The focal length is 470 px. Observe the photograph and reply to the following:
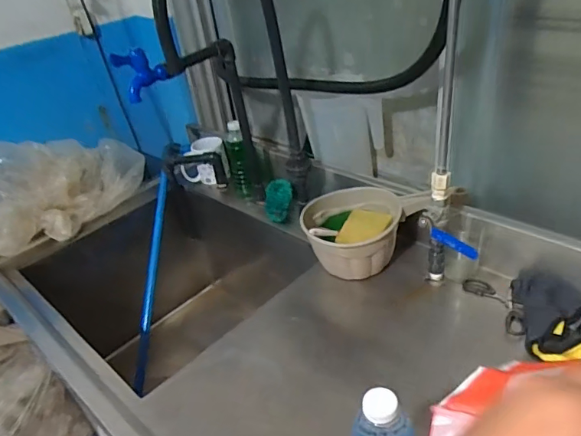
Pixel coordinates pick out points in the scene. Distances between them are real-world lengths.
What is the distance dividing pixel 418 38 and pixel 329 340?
0.549 meters

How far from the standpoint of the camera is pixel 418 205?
2.691 feet

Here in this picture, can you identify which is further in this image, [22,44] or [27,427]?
[27,427]

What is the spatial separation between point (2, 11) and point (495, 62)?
94.4 centimetres

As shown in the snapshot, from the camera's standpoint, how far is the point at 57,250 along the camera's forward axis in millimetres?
1058

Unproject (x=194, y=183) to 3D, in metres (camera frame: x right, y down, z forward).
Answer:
(-0.241, -0.086, 1.211)

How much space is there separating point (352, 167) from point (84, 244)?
2.133 ft

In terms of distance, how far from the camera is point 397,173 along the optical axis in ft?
3.451

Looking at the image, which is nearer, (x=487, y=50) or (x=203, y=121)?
(x=487, y=50)

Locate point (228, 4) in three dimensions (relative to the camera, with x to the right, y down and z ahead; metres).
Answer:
(-0.147, -0.509, 1.165)

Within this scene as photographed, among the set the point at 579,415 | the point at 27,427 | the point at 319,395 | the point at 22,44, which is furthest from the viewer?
the point at 27,427

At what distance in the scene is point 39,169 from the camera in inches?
42.25

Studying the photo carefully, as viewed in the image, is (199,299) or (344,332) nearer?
(344,332)

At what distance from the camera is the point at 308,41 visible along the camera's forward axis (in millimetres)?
1034

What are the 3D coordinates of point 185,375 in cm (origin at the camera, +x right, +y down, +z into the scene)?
(-14.8, 22.2, 66.4)

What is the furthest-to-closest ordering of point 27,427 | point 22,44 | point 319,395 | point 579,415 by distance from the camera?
point 27,427 → point 22,44 → point 319,395 → point 579,415

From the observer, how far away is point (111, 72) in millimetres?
1178

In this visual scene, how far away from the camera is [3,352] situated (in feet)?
3.632

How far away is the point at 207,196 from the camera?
1251 mm

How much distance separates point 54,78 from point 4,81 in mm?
120

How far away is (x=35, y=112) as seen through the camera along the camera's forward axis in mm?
1093

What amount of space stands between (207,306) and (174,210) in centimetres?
28.3

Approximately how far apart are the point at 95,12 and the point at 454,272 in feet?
3.320
